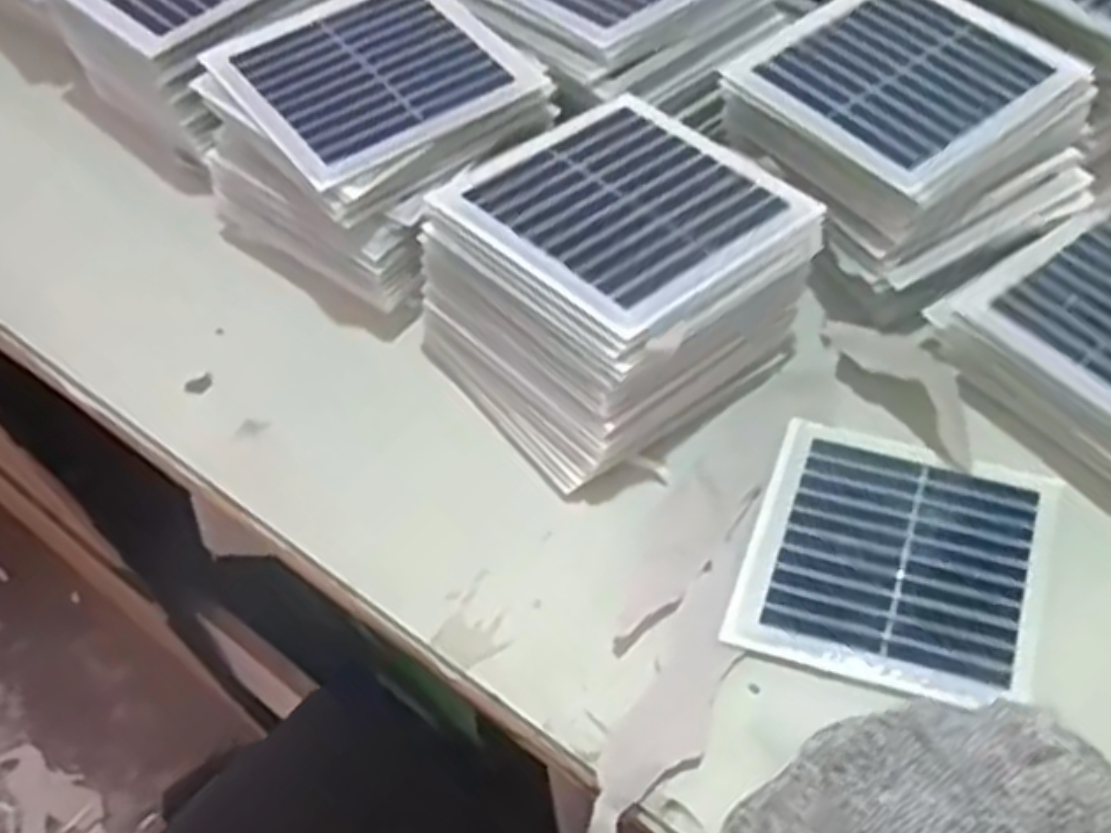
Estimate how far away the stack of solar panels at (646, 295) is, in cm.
39.8
